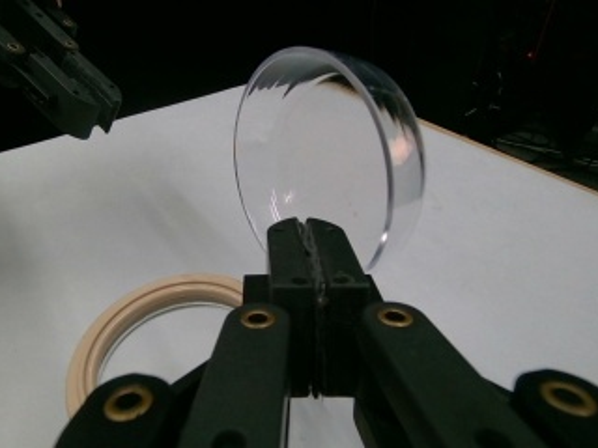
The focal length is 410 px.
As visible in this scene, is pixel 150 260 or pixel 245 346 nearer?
pixel 245 346

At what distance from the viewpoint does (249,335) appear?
6.5cm

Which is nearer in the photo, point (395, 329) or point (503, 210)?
point (395, 329)

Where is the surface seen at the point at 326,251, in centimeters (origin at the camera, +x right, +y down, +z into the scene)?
(0.6, 0.6, 9.1)

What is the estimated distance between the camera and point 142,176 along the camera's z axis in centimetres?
39.5

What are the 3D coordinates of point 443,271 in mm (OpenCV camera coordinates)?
(104, 34, 302)

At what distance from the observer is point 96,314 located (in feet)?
0.86

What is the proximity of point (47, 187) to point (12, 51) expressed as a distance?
0.751 ft

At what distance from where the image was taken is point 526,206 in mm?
366

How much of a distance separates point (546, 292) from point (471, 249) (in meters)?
0.06

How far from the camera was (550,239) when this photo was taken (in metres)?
0.33

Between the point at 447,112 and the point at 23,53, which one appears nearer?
the point at 23,53

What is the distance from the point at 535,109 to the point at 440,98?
20.66 inches

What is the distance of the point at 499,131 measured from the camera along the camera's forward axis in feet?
6.05

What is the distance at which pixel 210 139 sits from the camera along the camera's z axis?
45.5cm

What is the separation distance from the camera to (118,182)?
38.7 centimetres

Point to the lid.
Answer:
(322, 159)

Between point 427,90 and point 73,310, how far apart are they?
1.61 meters
